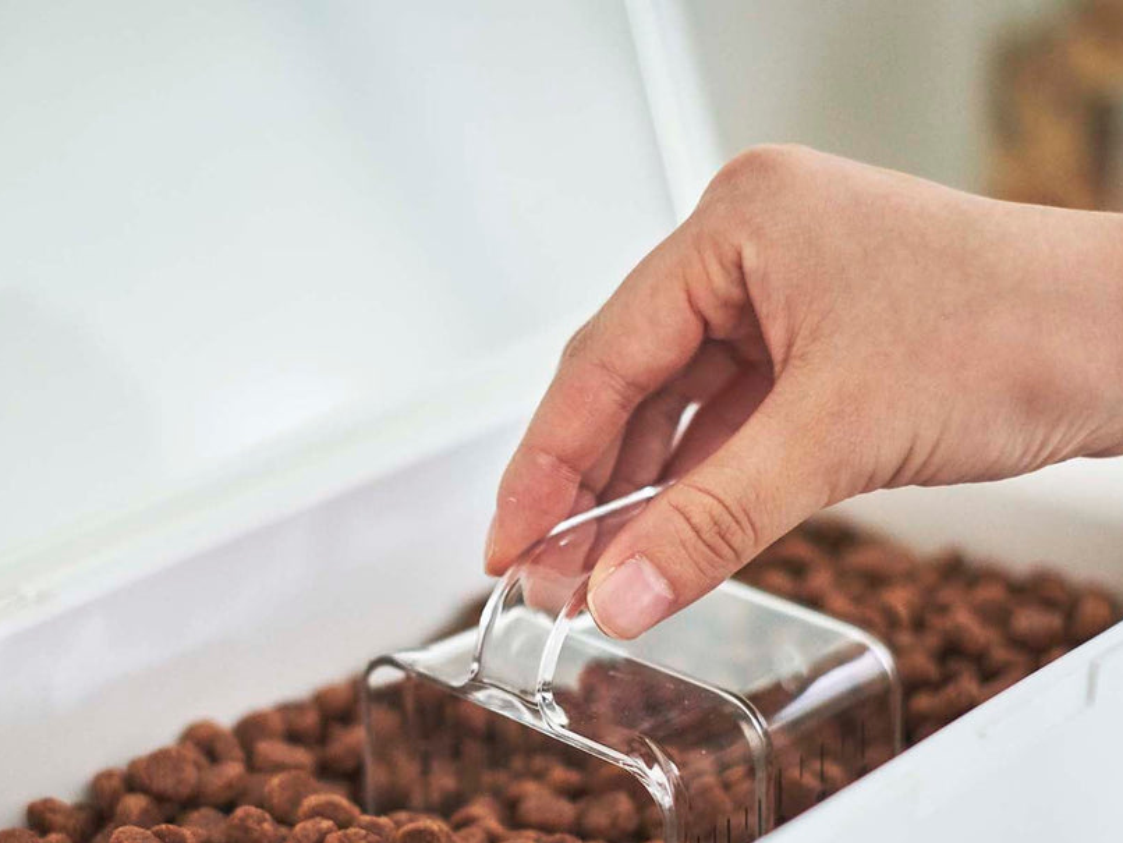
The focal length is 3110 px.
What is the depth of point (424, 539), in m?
0.731
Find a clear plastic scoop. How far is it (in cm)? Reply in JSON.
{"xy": [634, 704], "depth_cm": 64.5}
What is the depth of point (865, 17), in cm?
107.3
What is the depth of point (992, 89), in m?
1.140
